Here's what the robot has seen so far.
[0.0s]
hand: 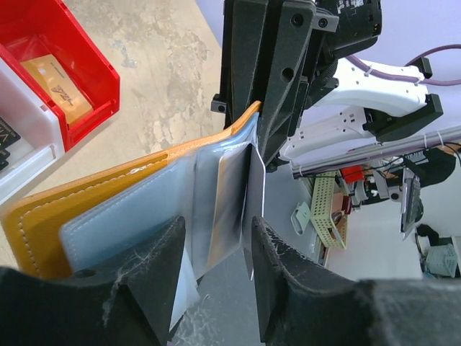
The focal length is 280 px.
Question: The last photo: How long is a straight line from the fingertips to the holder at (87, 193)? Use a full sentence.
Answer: The gap from the gripper tips to the holder at (87, 193) is around 7.0cm.

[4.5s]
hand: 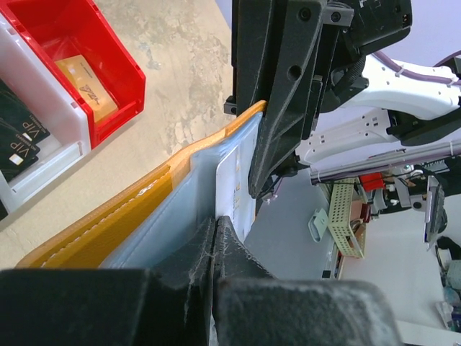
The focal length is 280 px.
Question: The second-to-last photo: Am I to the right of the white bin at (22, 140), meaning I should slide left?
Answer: yes

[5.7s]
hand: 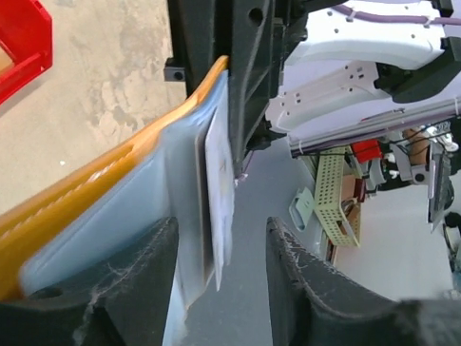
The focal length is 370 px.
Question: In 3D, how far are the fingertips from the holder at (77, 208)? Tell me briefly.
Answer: Straight-line range from the fingertips to the holder at (77, 208): 6.4cm.

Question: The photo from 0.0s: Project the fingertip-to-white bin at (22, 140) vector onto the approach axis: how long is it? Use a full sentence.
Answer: The forward offset of the white bin at (22, 140) from the gripper's fingertips along the tool axis is 18.7cm.

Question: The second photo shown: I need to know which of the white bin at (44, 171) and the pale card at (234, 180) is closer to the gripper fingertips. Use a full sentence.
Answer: Looking at the white bin at (44, 171) and the pale card at (234, 180), the one closer to the robot's fingers is the pale card.

